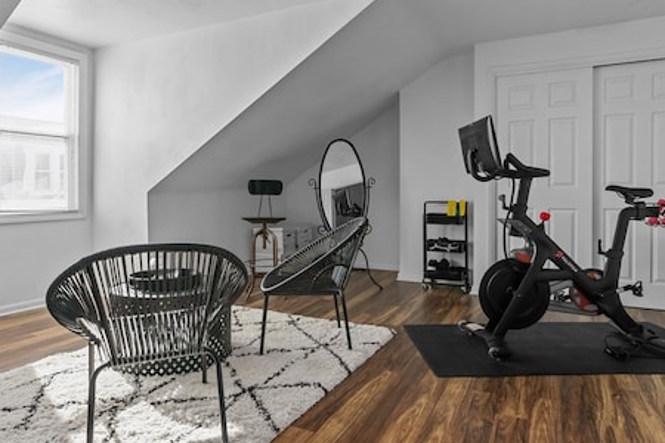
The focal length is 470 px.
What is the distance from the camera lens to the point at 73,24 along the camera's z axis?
3660mm

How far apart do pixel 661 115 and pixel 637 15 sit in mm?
841

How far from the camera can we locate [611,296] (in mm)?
2903

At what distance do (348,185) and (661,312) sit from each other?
2908 mm

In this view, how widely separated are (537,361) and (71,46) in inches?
178

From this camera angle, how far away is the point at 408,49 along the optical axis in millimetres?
4196

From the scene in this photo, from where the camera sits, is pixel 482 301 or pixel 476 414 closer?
pixel 476 414

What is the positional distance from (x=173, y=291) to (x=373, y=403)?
1.09 m

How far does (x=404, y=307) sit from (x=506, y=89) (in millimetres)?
2255

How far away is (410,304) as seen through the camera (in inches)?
161

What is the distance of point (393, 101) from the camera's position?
5.45m

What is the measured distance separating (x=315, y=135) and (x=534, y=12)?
2.34 m

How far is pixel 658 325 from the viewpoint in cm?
353

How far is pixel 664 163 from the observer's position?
3.93 metres

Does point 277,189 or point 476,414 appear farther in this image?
point 277,189

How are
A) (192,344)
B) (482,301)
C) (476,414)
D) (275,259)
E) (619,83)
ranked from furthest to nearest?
(275,259), (619,83), (482,301), (476,414), (192,344)

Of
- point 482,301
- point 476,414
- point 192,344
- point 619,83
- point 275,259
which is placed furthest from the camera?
point 275,259

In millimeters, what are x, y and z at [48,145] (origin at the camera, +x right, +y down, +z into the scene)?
(-2565, -687, 4113)

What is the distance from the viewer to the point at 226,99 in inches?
151

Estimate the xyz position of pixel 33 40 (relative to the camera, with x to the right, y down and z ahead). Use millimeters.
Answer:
(-2522, -1525, 3802)

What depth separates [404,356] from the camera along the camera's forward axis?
2.84m

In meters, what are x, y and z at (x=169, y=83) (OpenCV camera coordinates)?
(-1.46, -1.23, 4.08)

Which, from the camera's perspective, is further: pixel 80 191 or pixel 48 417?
pixel 80 191
